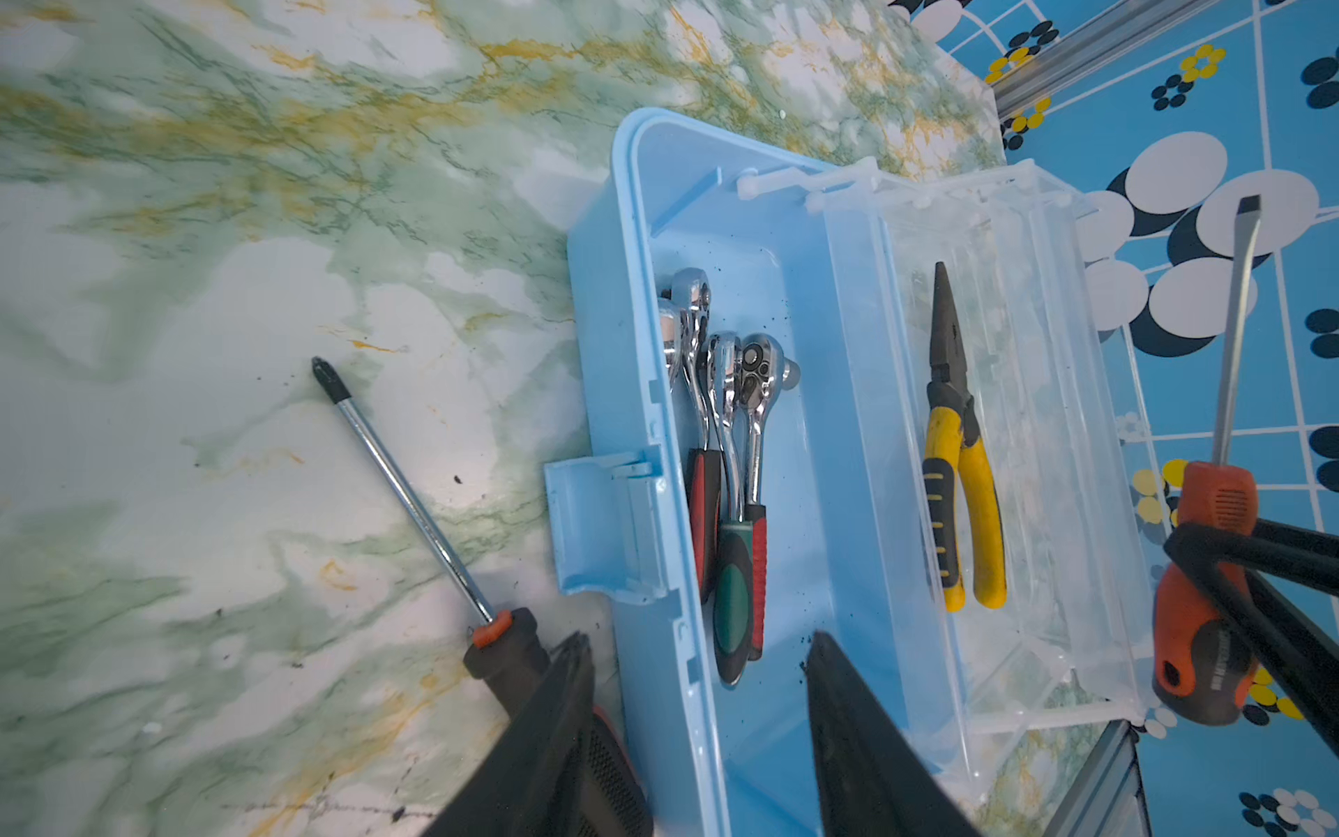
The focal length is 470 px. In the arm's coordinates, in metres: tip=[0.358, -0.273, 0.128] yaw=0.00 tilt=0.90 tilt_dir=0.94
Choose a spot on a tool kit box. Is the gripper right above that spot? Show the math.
Tool kit box: pixel (681, 204)
Where the gripper would land: (520, 584)
Error right in the image ≈ 0.049 m
Error up in the image ≈ 0.154 m
Image right, in the arm's axes = (cos(yaw), sin(yaw)) = (cos(0.00), sin(0.00)) = (1.000, 0.000)
Image up, in the arm's axes = (-sin(yaw), cos(yaw)) = (0.000, 1.000)
Move = error right × image right + error up × image up = 0.049 × (1.000, 0.000) + 0.154 × (0.000, 1.000) = (0.049, 0.154) m
Target = tip + move = (0.358, -0.273) + (0.049, 0.154) = (0.407, -0.119) m
Distance to move = √(0.049² + 0.154²) = 0.162 m
Lined up (within 0.02 m)? 0.162 ≥ 0.02, so no
